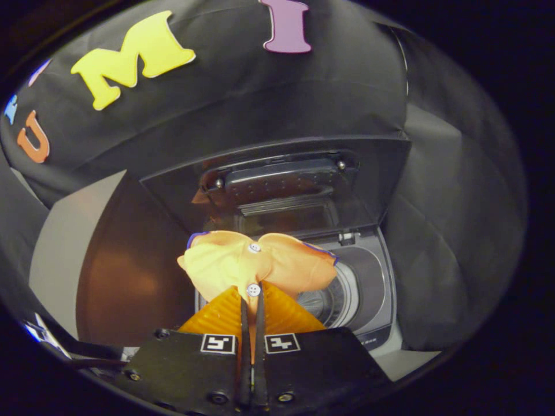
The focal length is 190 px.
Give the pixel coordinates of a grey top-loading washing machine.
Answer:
(379, 283)

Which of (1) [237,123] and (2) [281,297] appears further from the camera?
(1) [237,123]

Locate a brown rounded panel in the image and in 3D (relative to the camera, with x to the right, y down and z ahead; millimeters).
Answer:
(128, 271), at (-224, 113, 198)

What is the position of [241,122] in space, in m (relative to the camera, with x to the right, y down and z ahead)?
(-0.095, -0.282, 0.476)

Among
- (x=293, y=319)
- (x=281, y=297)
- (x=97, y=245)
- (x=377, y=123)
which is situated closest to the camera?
(x=293, y=319)

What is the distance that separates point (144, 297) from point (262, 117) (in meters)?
0.566

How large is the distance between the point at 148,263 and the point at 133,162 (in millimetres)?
482

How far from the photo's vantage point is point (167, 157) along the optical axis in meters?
0.517

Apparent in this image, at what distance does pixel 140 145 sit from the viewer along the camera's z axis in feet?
1.481

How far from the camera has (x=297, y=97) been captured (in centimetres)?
42.9

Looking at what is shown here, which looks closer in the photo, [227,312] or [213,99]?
[227,312]

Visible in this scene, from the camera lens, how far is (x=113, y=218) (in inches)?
7.68

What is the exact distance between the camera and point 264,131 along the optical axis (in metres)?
0.510

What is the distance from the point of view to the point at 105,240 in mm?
170

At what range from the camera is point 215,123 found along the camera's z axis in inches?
18.15

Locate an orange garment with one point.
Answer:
(258,263)

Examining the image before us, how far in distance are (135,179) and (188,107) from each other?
296 mm

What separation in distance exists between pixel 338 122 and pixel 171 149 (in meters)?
0.534

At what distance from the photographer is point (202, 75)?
0.327 m

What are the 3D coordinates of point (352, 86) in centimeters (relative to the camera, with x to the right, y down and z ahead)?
(23.2, -39.8, 38.6)
